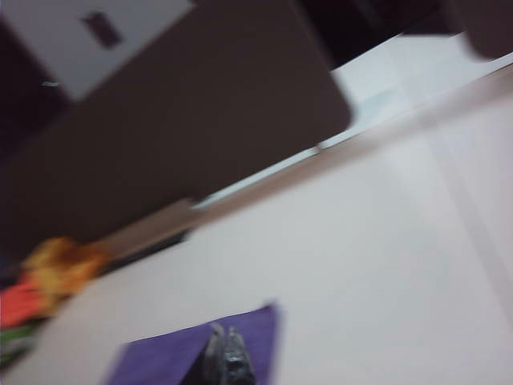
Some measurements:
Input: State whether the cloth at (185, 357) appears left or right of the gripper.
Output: Relative to my fingers, the cloth at (185, 357) is on my left.
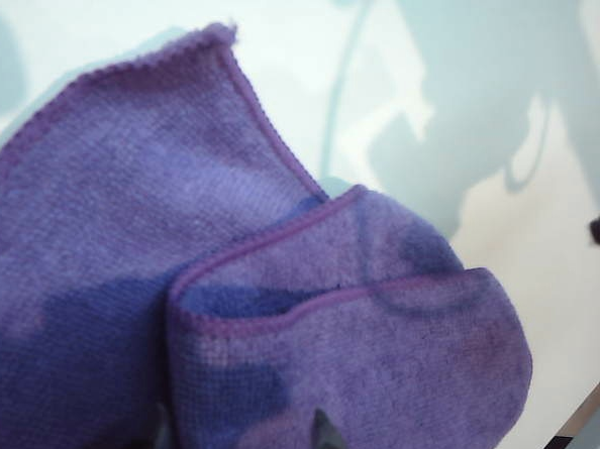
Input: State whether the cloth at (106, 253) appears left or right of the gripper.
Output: Relative to my fingers, the cloth at (106, 253) is on my left.
